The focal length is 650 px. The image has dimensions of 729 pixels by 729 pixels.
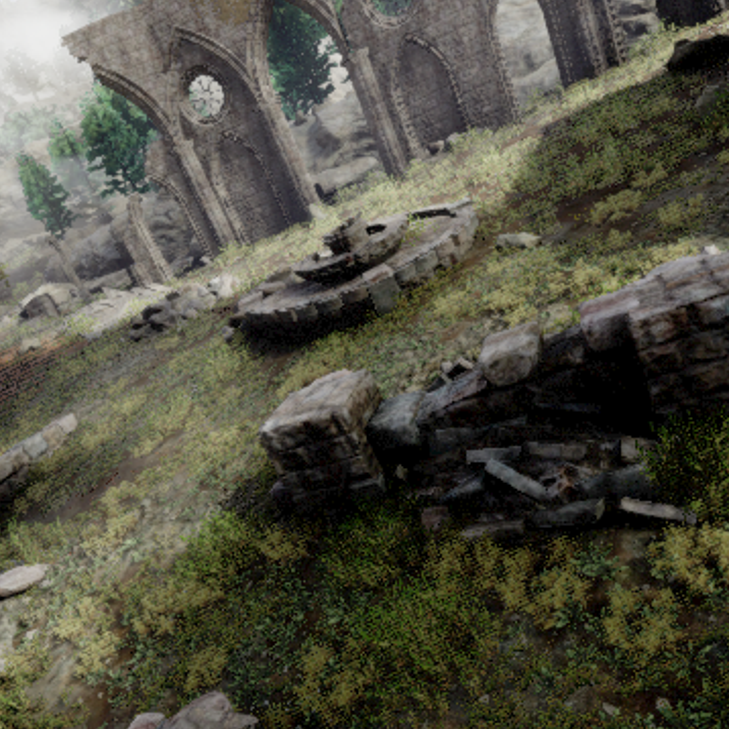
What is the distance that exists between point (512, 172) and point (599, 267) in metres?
7.14

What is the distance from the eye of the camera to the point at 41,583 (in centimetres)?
1079

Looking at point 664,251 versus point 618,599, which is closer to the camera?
point 618,599

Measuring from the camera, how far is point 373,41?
25783mm

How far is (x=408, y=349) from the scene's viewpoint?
1238cm

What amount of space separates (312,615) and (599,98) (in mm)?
19274

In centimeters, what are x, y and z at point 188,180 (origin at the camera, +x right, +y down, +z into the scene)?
(-737, -754, 2817)

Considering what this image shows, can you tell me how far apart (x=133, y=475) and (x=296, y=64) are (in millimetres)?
43261

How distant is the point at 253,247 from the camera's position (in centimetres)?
2759

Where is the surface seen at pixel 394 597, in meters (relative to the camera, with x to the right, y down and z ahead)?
(0.31, 2.46, 6.61)

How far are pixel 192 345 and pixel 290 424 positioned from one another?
38.0ft

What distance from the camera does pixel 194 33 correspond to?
2651 centimetres

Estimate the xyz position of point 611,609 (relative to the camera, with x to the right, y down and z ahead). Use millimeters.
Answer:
(2153, 2148, 5493)

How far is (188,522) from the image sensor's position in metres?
10.5

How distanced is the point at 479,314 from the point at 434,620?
7.10 m

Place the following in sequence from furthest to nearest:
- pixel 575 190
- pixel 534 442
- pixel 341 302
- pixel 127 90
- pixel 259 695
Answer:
1. pixel 127 90
2. pixel 575 190
3. pixel 341 302
4. pixel 534 442
5. pixel 259 695

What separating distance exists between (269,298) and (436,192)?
6761 millimetres

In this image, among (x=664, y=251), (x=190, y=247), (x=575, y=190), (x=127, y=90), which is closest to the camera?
(x=664, y=251)

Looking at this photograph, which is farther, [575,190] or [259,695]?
[575,190]

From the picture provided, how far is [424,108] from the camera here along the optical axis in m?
26.3

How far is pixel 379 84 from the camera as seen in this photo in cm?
2620

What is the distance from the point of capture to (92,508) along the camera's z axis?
12.6m

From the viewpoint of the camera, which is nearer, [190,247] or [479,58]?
[479,58]
